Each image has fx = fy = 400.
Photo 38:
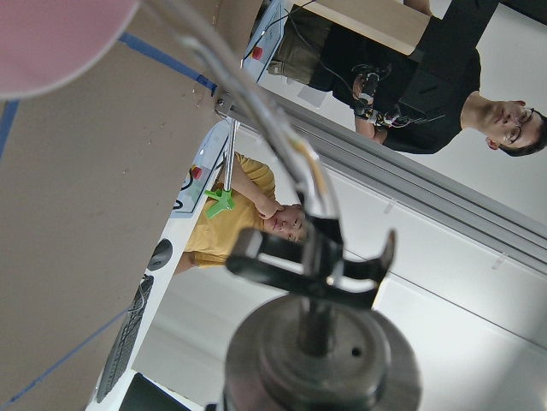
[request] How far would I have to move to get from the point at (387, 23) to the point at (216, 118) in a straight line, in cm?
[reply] 79.3
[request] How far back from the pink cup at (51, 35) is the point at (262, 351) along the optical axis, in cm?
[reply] 7.5
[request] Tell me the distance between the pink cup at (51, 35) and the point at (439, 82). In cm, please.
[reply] 124.3
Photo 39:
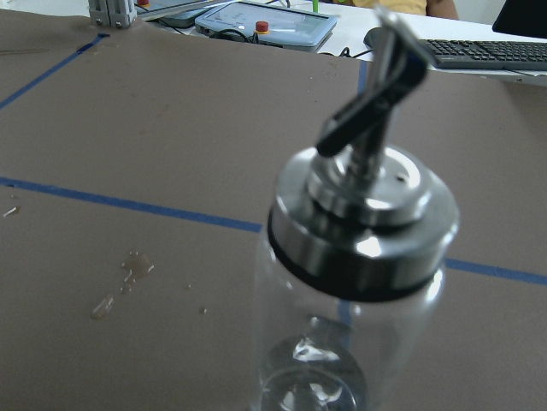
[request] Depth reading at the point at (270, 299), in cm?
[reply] 19.5
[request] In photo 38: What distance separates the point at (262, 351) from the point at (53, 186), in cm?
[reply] 23.7
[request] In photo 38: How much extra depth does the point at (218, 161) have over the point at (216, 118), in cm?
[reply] 50.9
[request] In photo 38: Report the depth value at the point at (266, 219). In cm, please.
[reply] 162.8
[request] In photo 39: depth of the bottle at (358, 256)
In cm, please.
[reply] 14.8
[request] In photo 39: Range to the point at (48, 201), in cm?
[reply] 33.3
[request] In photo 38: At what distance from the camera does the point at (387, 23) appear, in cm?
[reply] 115.9
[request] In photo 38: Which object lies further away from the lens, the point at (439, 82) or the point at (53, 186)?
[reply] point at (439, 82)
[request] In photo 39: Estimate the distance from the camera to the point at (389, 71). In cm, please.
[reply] 13.1
